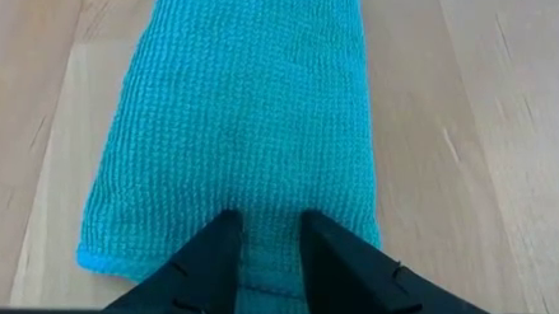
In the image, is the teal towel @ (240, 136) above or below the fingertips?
above
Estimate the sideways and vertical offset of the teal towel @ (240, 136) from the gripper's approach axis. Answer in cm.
left 0.8 centimetres, up 2.2 centimetres
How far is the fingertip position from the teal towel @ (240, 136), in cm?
2.8 centimetres
